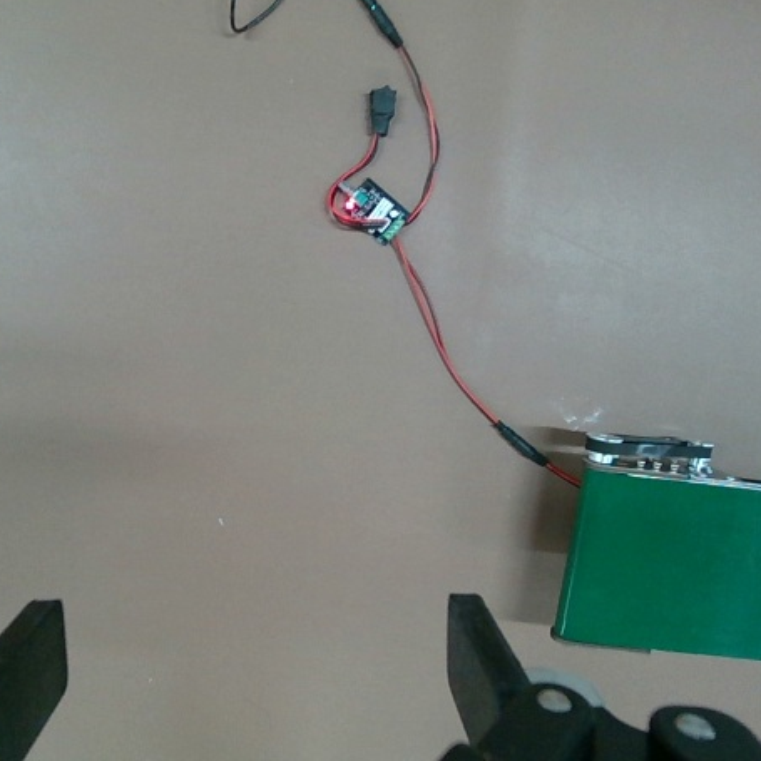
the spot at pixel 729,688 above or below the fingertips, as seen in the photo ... Below
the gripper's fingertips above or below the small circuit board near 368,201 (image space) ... Below
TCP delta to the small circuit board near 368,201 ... Right 6.6 cm, then up 16.7 cm, then forward 39.9 cm
